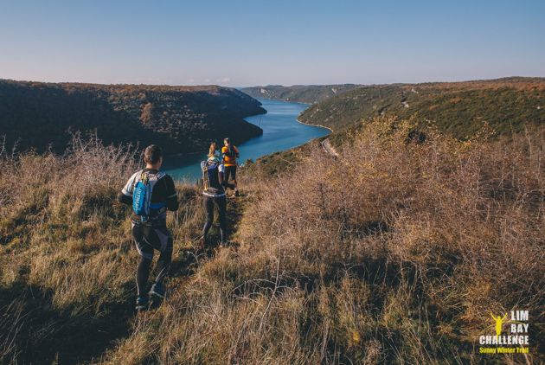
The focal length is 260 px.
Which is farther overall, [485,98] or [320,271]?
[485,98]

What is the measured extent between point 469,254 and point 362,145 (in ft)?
11.8

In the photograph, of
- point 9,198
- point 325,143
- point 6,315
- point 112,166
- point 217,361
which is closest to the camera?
point 217,361

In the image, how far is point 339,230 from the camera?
160 inches

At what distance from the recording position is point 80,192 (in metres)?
5.57

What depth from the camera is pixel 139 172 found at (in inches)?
120

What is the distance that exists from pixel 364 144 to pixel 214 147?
11.5 ft

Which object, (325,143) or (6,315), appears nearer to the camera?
(6,315)

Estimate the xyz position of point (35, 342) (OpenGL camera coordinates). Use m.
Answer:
(-2.06, -1.40, -2.29)

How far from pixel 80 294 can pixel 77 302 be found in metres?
0.10

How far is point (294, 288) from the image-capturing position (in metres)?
2.66

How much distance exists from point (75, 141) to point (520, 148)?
1097cm

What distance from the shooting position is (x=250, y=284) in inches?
123

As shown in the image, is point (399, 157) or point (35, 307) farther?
point (399, 157)

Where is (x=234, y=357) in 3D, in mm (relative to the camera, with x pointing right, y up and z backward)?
(-285, -1328, -1993)

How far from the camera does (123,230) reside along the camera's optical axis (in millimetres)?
4746

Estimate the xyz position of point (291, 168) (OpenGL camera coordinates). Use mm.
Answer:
(547, 420, -7730)

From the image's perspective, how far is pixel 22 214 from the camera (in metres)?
4.90

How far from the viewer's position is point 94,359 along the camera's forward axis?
7.39ft

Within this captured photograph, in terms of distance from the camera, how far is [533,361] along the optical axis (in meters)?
2.04

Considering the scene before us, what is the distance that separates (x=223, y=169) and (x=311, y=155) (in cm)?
274

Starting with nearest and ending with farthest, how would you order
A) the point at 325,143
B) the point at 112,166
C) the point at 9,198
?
the point at 9,198 < the point at 112,166 < the point at 325,143

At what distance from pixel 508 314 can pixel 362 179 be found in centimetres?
320
